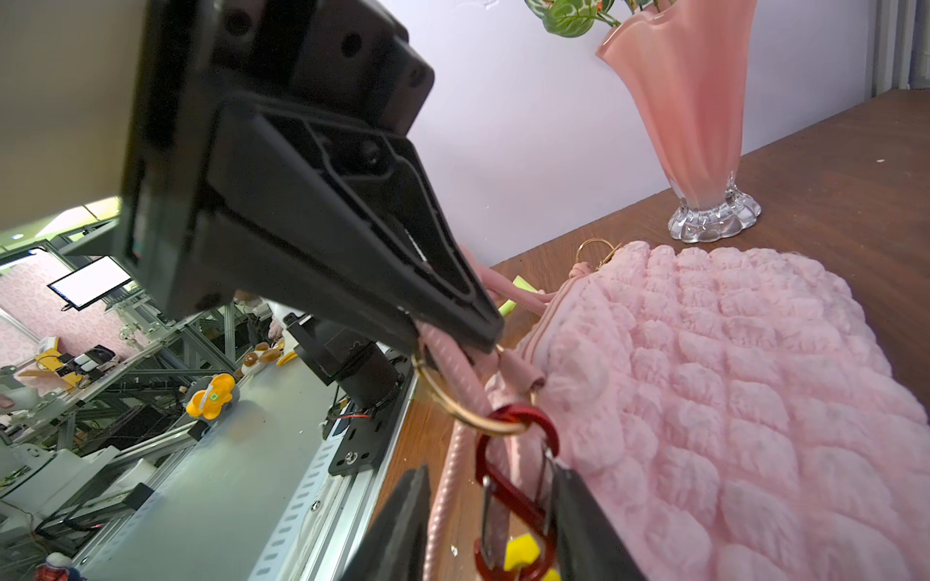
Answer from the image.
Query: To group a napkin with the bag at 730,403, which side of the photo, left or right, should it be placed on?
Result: Right
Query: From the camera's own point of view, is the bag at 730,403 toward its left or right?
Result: Right
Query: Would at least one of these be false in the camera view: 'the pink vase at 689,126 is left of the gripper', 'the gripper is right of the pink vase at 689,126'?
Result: Yes
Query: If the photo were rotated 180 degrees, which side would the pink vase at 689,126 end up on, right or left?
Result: Left
